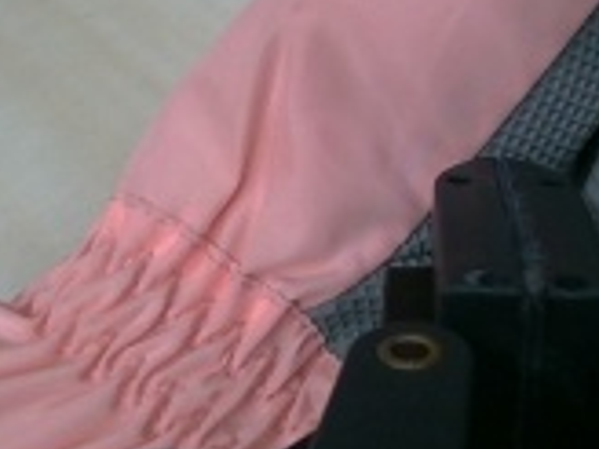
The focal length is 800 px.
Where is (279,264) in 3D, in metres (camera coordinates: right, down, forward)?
(-0.002, 0.006, 0.120)

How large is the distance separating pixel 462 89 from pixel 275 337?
0.150 feet

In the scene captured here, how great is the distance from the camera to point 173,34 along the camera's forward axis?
166 millimetres

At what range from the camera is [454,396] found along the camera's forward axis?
2.49 inches

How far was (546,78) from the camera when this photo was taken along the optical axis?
0.114 metres

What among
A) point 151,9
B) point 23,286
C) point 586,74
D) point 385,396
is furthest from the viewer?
point 151,9

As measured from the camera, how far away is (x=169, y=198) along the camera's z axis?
0.132 m

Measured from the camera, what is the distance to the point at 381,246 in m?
0.120

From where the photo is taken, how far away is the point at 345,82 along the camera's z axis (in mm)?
121

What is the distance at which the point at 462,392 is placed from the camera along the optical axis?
63 millimetres

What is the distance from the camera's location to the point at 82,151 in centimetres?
16.1

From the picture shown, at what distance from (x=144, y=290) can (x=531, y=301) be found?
0.229 feet

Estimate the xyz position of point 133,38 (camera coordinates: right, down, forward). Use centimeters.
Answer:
(-3.4, -3.9, 16.8)

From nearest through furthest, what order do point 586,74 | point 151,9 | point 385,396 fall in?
point 385,396, point 586,74, point 151,9

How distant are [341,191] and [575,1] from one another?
4.5cm

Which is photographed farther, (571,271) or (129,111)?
(129,111)

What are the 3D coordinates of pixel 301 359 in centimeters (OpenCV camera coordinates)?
(0.1, 1.9, 11.5)

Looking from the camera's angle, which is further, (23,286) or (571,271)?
(23,286)

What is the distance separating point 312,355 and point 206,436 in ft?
0.058

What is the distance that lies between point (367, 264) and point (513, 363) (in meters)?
0.047

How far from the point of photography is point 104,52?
0.168 meters

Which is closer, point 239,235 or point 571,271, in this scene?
point 571,271
